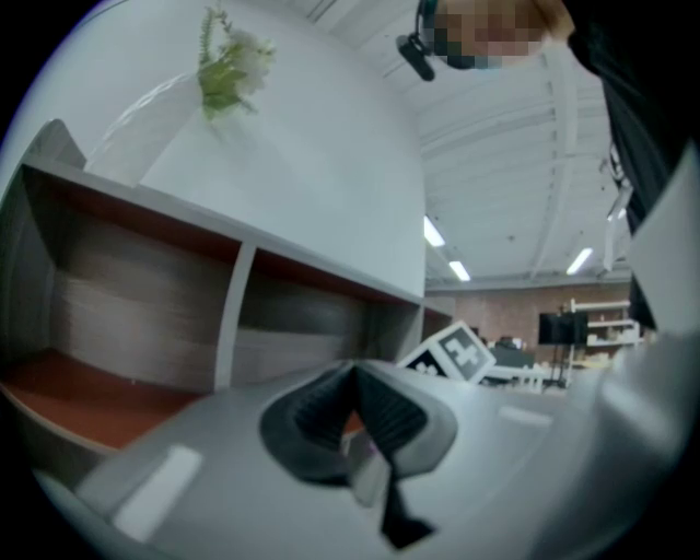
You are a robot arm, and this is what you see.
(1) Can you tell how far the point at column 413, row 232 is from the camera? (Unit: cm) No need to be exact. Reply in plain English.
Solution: The point at column 413, row 232 appears at a camera distance of 64 cm.
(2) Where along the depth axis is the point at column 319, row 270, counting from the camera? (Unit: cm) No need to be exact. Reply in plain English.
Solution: The camera sees the point at column 319, row 270 at a depth of 18 cm.
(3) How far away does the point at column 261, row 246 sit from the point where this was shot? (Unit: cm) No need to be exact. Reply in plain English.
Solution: The z-distance from the camera to the point at column 261, row 246 is 13 cm.
